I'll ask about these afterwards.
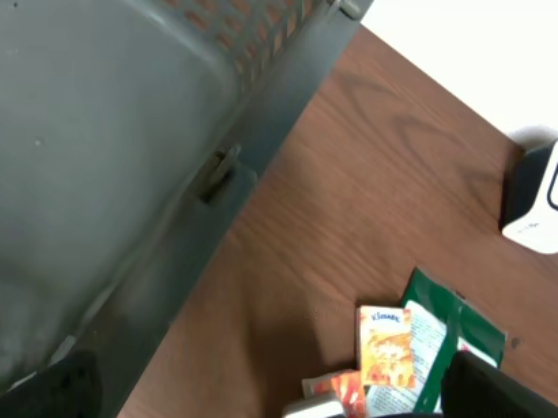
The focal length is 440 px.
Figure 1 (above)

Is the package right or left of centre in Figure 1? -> right
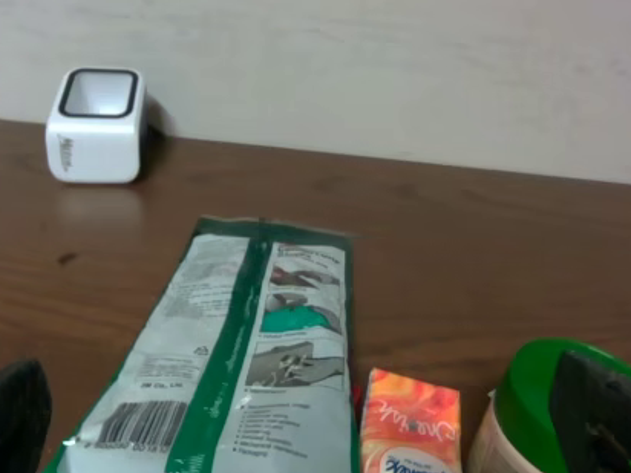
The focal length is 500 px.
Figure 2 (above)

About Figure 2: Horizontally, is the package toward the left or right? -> left
